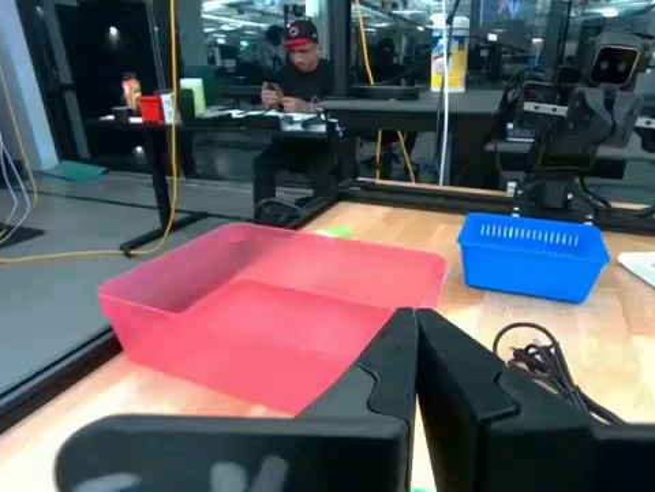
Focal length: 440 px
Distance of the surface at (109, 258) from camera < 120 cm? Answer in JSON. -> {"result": false}
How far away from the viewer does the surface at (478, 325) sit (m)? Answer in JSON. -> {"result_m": 0.416}
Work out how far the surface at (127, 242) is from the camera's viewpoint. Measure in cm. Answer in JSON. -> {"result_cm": 283.8}
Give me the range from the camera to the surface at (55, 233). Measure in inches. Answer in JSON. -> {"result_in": 120.7}
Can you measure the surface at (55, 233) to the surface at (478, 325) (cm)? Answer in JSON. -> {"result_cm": 328.9}
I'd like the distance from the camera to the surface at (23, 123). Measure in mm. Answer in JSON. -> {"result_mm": 3998}
